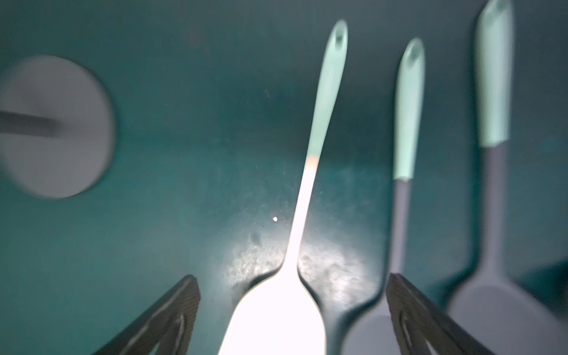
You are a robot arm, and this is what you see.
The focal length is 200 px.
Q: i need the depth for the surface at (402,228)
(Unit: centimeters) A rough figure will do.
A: 19 centimeters
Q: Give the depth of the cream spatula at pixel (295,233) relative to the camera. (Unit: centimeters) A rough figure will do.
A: 20 centimeters
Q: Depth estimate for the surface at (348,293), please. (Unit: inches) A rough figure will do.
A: 8 inches
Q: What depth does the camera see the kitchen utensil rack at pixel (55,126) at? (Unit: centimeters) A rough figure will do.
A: 22 centimeters
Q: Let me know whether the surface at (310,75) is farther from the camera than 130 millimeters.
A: Yes
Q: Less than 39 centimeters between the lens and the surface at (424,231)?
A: Yes
